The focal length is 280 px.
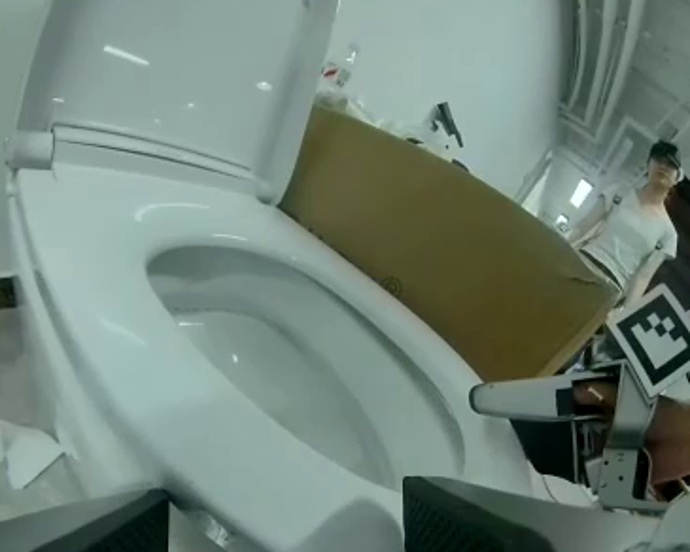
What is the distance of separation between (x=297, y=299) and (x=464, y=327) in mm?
222

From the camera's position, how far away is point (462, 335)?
36.9 cm

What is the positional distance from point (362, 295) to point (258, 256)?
0.134m

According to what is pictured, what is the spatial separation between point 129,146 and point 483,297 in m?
0.458

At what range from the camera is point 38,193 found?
0.147 m

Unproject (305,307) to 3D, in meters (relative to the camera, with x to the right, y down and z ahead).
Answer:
(-0.053, 0.042, 0.384)

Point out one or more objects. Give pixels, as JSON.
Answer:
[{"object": "seat", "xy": [292, 460]}]

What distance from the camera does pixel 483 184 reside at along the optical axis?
1.231ft

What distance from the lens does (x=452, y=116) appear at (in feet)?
4.558

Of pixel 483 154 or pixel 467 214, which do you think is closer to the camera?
pixel 467 214

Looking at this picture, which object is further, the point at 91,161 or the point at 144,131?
the point at 144,131

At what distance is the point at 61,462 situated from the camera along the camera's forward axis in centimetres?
24.7

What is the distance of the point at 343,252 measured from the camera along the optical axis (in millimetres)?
458

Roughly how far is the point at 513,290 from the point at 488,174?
2.325m

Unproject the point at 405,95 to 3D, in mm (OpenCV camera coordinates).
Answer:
(246, -683, 1058)

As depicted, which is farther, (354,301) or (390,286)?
(390,286)

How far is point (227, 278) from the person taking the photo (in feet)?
1.167

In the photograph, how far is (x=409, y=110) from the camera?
1132 millimetres
